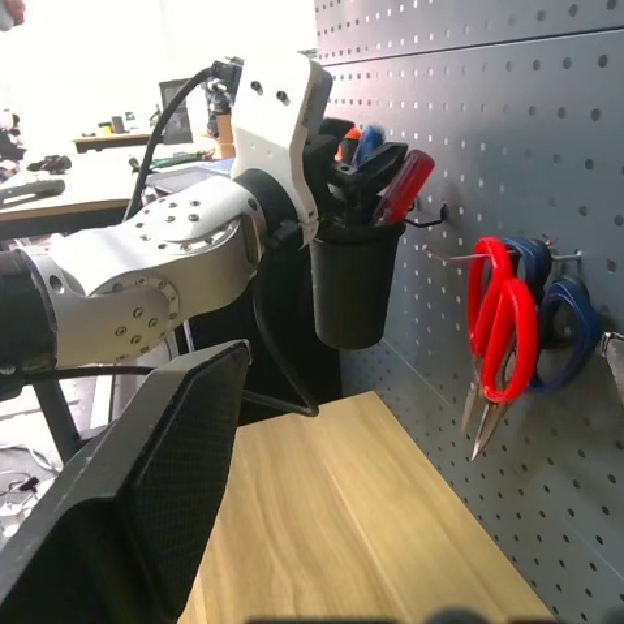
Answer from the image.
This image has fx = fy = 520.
(1) Looking at the picture, what's the actual width of the black cup at [358, 317] (mm)? Just the number.
Solution: 61
(2) Please report the distance between the lens and the black cup at [358, 317]. Answer in mm. Just the number.
Solution: 406
